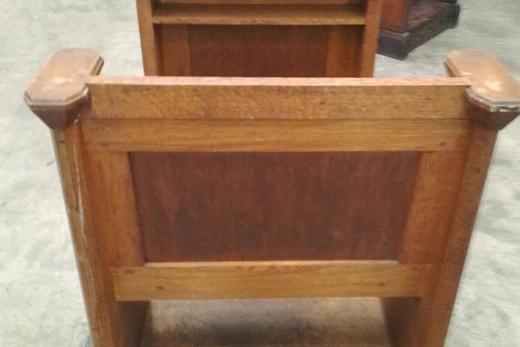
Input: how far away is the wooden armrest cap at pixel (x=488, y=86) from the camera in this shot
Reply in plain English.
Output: Depth: 1.33 m.
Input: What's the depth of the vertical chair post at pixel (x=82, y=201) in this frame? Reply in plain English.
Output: It's roughly 1.39 m from the lens.
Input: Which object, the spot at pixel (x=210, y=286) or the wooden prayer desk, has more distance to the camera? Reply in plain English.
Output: The more distant is the wooden prayer desk.
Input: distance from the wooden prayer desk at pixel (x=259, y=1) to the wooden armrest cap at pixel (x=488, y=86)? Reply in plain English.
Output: approx 0.87 m
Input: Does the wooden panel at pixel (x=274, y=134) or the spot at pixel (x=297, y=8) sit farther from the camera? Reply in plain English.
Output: The spot at pixel (x=297, y=8) is deeper.
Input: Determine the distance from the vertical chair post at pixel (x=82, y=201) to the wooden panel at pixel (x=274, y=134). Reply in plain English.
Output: Roughly 0.32 m in a straight line.
